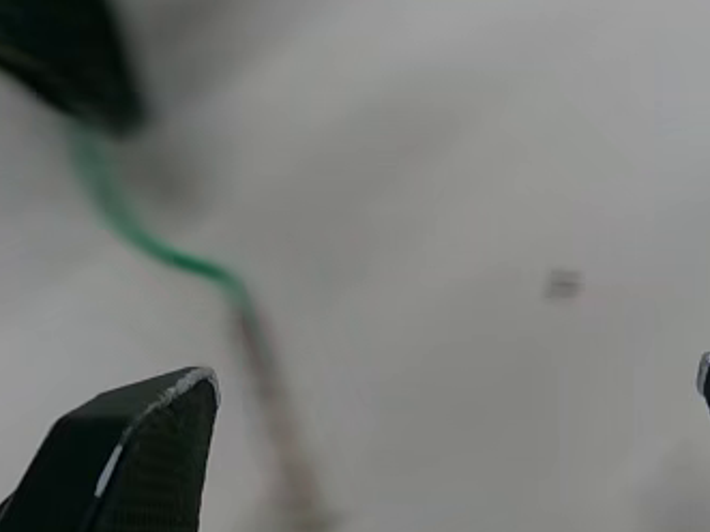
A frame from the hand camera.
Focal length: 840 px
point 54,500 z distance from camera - 6.5 cm.
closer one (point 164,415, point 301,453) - Point 164,415.
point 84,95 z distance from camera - 14.1 cm.
